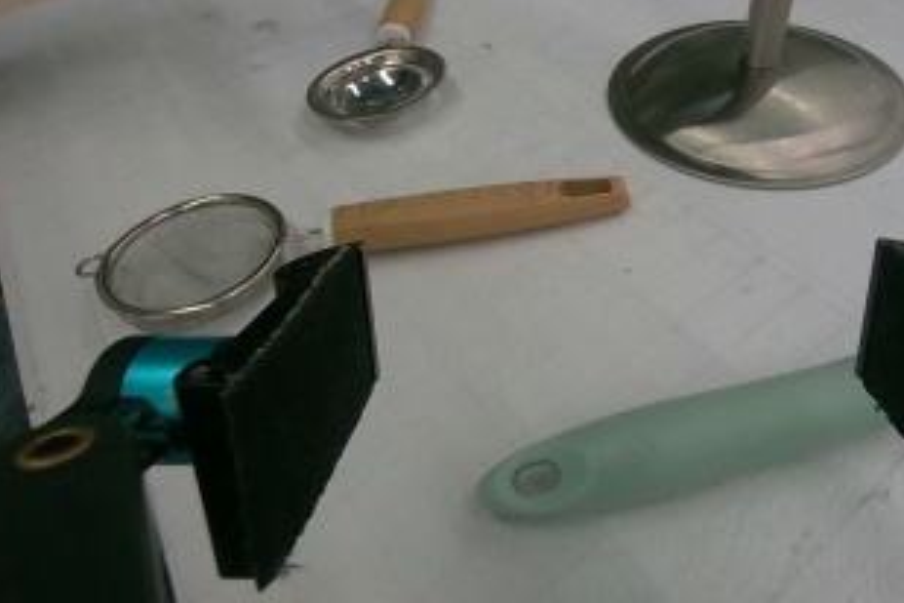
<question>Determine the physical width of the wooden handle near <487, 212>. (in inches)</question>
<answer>0.7 in</answer>
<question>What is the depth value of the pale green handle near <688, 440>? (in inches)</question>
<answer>6.8 in</answer>
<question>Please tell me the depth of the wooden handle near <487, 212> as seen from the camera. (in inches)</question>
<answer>9.8 in</answer>
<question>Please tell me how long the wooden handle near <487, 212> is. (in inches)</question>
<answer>4.6 in</answer>
